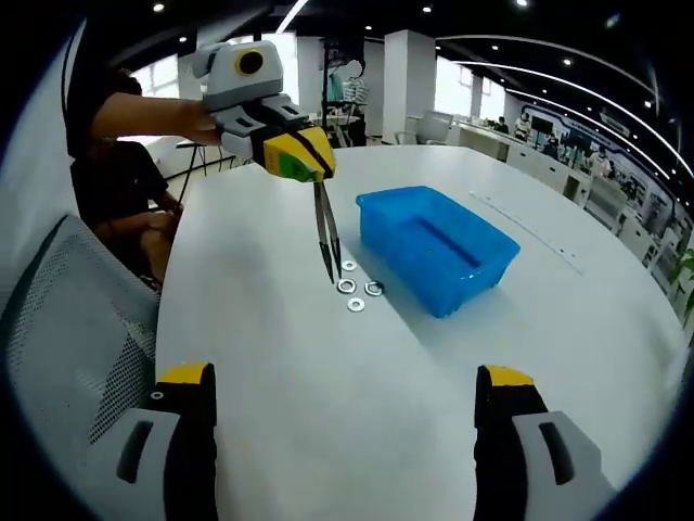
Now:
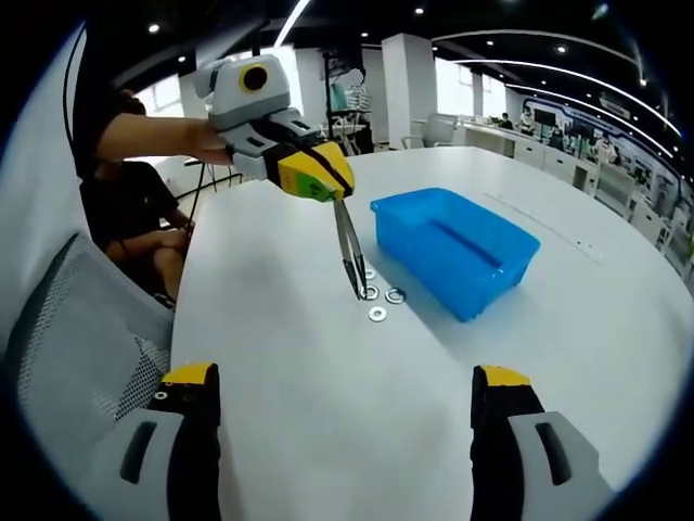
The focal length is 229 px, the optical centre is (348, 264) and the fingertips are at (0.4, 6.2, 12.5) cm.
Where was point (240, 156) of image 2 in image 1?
[228, 136]
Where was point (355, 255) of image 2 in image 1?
[331, 238]
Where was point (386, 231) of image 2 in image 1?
[370, 226]
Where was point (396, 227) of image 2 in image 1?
[380, 222]
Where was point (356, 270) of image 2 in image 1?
[332, 254]
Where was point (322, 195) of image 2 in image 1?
[303, 176]
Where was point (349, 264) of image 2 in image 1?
[325, 247]
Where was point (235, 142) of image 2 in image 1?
[225, 122]
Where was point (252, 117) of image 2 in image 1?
[244, 100]
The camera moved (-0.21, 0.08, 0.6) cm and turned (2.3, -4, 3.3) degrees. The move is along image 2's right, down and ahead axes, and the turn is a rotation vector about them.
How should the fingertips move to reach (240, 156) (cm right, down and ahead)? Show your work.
Match in image 1: (228, 136)
Lens distortion: too large to triangulate
Depth by eye ≈ 14.8 cm
Right of the camera ≈ -8.3 cm
Down from the camera ≈ -8.3 cm
Offset = (right, down, depth) - fingertips = (-8.3, -8.3, 14.8) - (0.4, 6.2, 12.5) = (-8.7, -14.5, 2.3) cm
Would the fingertips close on that exact spot? no
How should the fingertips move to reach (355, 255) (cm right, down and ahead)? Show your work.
Match in image 1: (331, 238)
Lens distortion: small
With the camera's turn undone = (331, 238) rotated by (-2.3, 4, -3.3) degrees = (346, 248)
Shift in x = 346 - 355 = -9 px, too small to triangulate
Depth by eye ≈ 17.5 cm
Right of the camera = (x - centre x) * depth / focal length = (355 - 348) * 17.5 / 229 = 0.5 cm
Down from the camera = (y - centre y) * depth / focal length = (255 - 264) * 17.5 / 229 = -0.7 cm
Offset = (right, down, depth) - fingertips = (0.5, -0.7, 17.5) - (0.4, 6.2, 12.5) = (0.1, -6.9, 5.0) cm
Would the fingertips close on that exact spot? no
